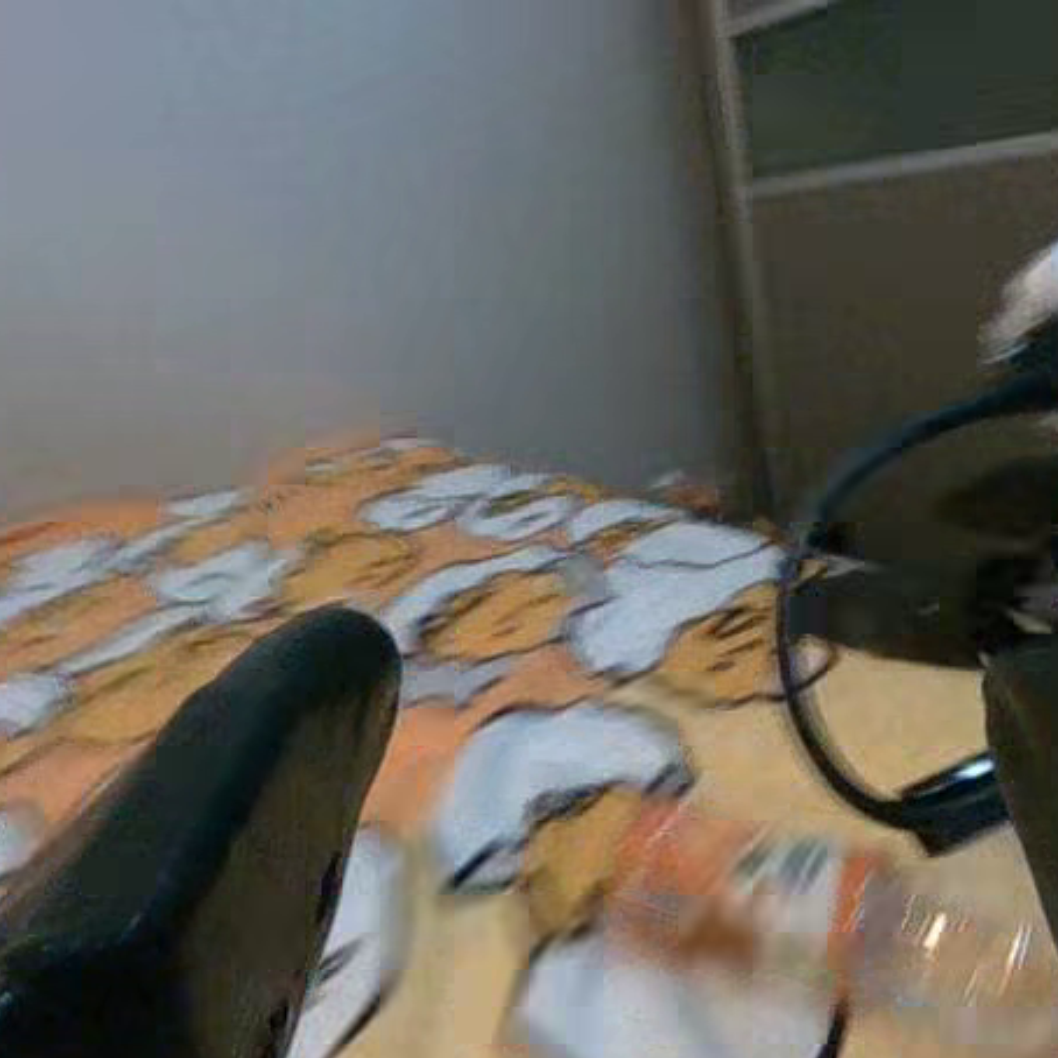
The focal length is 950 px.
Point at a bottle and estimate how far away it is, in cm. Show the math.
Position in the image: (693, 886)
Endpoints: (796, 980), (832, 845)
Span in the image = sqrt((832 - 796)^2 + (980 - 845)^2) = 140 px
Real span ≈ 4.3 cm
Distance = focal length * real span / span in the image = 950 * 4.3 / 140 = 29.2 cm
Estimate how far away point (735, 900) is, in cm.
30.8
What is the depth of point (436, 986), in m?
0.311
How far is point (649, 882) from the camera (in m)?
0.328
